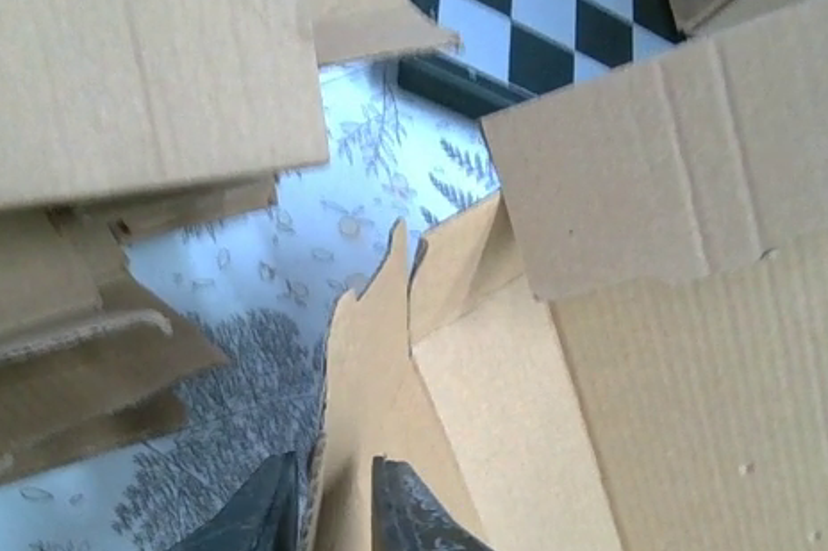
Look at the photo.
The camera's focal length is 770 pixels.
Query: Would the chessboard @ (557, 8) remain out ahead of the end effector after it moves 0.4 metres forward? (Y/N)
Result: N.
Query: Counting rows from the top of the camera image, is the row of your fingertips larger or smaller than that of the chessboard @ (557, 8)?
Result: Larger.
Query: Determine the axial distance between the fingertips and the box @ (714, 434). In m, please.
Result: About 0.058 metres.
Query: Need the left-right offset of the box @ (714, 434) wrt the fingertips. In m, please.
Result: Right 0.114 metres.
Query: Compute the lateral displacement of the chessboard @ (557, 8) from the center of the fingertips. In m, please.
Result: Right 0.096 metres.
